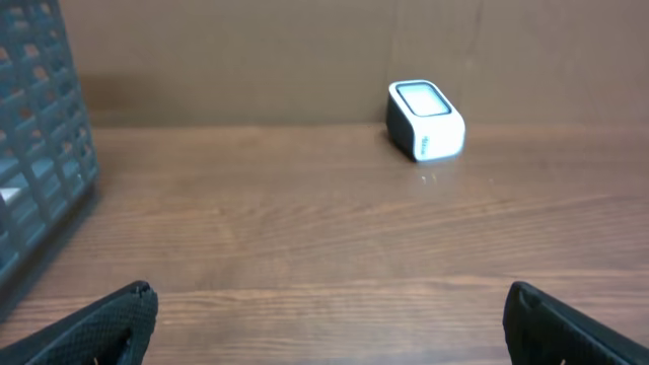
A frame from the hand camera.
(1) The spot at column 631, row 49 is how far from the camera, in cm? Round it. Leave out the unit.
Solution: 59
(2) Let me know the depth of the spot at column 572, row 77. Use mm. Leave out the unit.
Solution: 614
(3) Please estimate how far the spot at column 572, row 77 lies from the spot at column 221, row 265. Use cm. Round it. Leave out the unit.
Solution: 70
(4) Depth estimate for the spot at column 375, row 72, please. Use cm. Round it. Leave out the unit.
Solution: 59
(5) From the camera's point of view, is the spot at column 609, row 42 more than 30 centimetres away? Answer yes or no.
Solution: yes
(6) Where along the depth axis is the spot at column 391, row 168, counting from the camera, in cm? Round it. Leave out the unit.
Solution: 49
